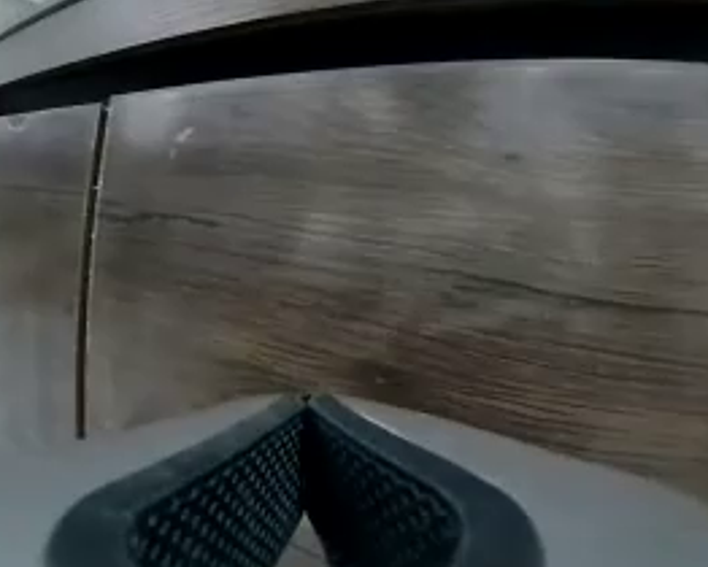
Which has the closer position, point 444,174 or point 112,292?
point 444,174

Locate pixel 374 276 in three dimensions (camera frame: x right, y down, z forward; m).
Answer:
(0.007, -0.002, 0.142)

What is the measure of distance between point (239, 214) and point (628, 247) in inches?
5.44

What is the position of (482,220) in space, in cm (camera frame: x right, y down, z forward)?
(4.0, -1.9, 12.5)

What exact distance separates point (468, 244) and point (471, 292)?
0.015 m

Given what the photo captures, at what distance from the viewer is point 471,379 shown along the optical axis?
0.437 ft

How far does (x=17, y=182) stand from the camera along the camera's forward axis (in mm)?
238

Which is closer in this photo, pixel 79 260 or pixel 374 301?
pixel 374 301

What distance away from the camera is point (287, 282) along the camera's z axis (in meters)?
0.156

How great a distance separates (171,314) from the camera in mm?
184

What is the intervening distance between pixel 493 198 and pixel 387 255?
0.128ft

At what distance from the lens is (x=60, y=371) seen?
23.2 cm

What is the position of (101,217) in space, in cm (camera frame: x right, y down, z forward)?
(-13.9, -3.2, 19.9)

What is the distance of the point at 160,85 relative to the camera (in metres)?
0.187

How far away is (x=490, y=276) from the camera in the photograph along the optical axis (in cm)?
12.7

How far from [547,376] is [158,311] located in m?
0.166

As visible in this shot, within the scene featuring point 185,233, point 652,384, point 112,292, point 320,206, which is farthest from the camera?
point 112,292

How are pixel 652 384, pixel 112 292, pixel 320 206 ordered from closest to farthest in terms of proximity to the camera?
1. pixel 652 384
2. pixel 320 206
3. pixel 112 292

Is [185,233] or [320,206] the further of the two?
[185,233]

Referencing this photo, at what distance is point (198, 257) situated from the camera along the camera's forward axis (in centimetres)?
17.3

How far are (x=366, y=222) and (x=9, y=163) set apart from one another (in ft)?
0.972

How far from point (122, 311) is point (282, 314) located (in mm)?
101

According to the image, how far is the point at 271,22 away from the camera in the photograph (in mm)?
144
